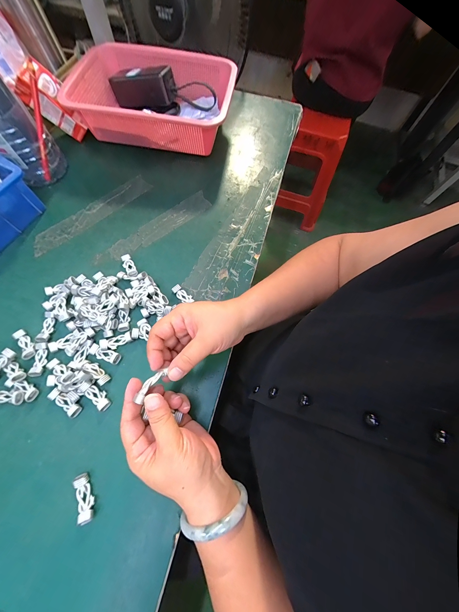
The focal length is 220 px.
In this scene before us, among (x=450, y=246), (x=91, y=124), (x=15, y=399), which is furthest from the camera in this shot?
(x=91, y=124)

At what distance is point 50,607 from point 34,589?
0.02m

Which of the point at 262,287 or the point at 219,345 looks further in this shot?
the point at 262,287

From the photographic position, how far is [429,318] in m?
0.16

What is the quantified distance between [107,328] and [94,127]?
1.303 feet

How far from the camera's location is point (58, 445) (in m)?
0.27

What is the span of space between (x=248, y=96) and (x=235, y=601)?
2.717 feet

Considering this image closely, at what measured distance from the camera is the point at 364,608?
0.13 m

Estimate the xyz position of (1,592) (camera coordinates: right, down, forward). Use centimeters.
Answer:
(-22.7, 28.5, 22.1)

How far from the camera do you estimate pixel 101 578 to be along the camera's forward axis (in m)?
0.23

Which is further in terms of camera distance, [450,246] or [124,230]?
[124,230]

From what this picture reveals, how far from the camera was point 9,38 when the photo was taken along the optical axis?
0.39 metres

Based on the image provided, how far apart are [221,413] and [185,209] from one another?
361mm

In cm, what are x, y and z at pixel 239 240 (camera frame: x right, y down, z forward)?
(1.7, -11.5, 39.1)

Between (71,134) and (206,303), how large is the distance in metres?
0.48

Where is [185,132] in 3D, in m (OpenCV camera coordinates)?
(-0.079, -0.314, 0.403)

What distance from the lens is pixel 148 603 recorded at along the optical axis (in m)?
0.22

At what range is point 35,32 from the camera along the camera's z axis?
42.0 cm

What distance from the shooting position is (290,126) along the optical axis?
0.49 meters

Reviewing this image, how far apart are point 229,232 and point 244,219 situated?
0.04 meters

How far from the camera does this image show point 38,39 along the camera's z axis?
1.404 feet

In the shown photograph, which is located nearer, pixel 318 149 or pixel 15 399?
pixel 15 399

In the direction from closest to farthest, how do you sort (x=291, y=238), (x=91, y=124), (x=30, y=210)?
1. (x=30, y=210)
2. (x=91, y=124)
3. (x=291, y=238)
